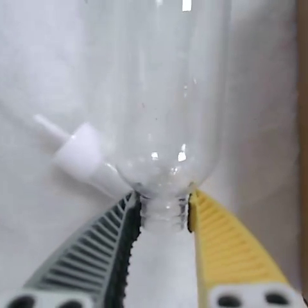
Of the spot at pixel (55, 288) and the spot at pixel (87, 234), which one is farther from the camera? Use a full sentence.
Answer:
In terms of distance to the camera, between the spot at pixel (87, 234) and the spot at pixel (55, 288) the larger belongs to the spot at pixel (87, 234).
depth of the spot at pixel (295, 128)
Use a full sentence.
Answer:
The camera is separated from the spot at pixel (295, 128) by 143 mm.
How much distance separates the camera from the spot at pixel (70, 230)? Use a full sentence.
Answer:
The depth of the spot at pixel (70, 230) is 153 mm.
Can you estimate how far the spot at pixel (290, 120) is from the spot at pixel (295, 128)? Use a full sentence.
Answer:
The 3D distance between the spot at pixel (295, 128) and the spot at pixel (290, 120) comes to 5 mm.
